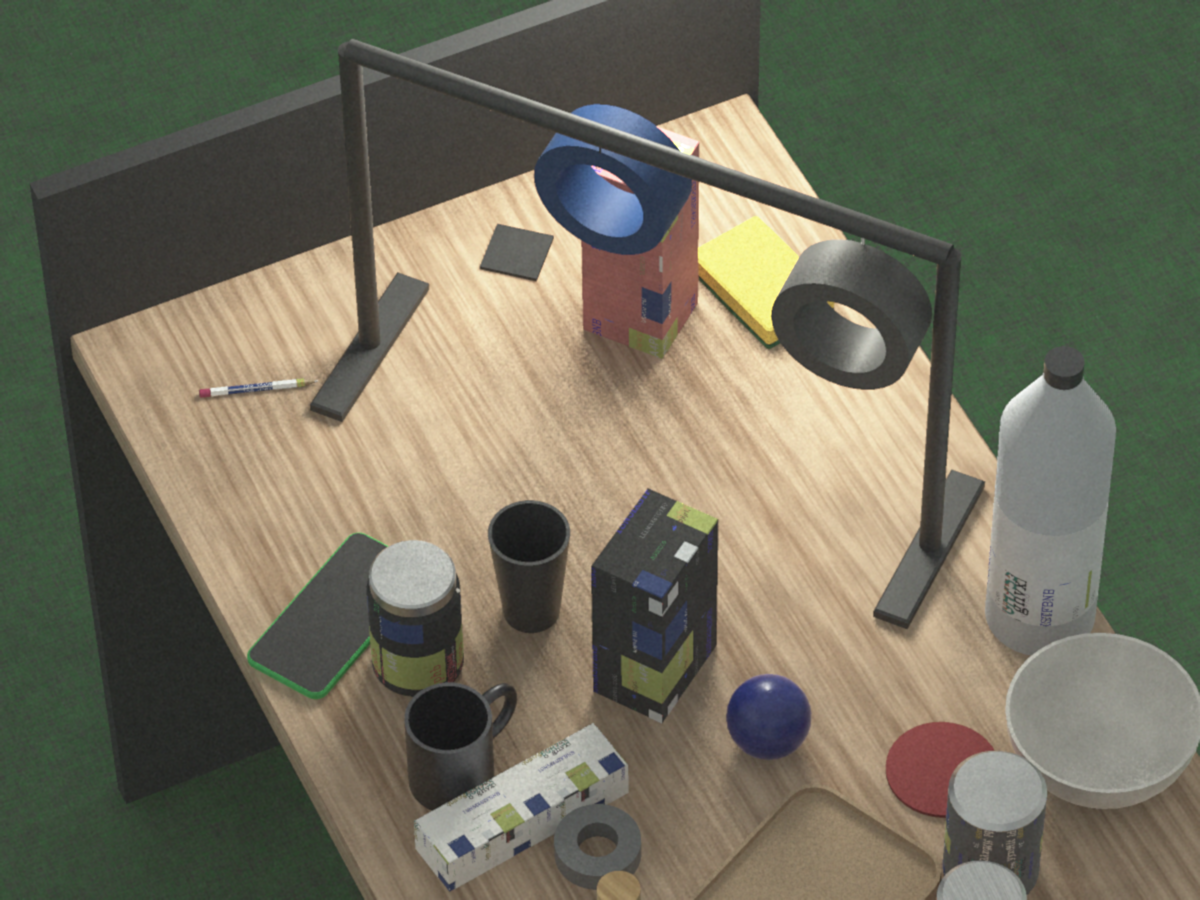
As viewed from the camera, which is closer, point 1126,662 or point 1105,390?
point 1126,662

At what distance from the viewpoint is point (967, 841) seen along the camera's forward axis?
373.9 centimetres

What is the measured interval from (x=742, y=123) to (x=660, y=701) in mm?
645

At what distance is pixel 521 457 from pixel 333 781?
0.354 metres

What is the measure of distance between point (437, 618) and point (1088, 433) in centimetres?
52.3

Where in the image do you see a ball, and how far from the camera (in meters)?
(768, 716), 3.840 meters

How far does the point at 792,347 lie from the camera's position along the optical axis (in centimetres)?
381.8

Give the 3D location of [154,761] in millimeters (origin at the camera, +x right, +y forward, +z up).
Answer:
(-417, 4660, -291)

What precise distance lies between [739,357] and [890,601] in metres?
0.290

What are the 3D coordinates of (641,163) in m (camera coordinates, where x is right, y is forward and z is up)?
(0.032, 3.833, 0.220)

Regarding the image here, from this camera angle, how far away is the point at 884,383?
3803 millimetres

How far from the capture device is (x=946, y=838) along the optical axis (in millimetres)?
3776

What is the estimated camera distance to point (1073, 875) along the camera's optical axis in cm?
381.7

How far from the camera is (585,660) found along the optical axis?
12.963 ft

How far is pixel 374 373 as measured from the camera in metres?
4.138

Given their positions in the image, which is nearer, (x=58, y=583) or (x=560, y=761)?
(x=560, y=761)

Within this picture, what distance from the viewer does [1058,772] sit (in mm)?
3872

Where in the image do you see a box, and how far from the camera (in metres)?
(519, 806), 3.816 metres

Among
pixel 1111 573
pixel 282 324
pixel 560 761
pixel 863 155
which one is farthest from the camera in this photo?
pixel 863 155
